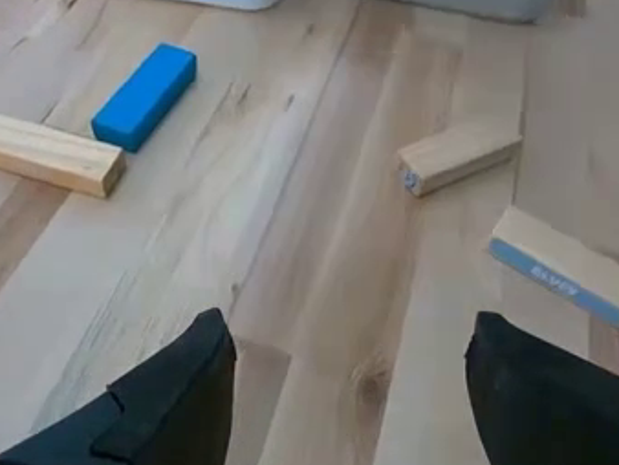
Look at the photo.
1. Counting pixel columns from the left edge, does the blue bar @ (143, 94) come before the middle column?
yes
2. If a strip of tape covers one side edge of the picture far enough to hide the blue bar @ (143, 94) but not the tan bar @ (43, 152), which edge is it on: left or right?
right
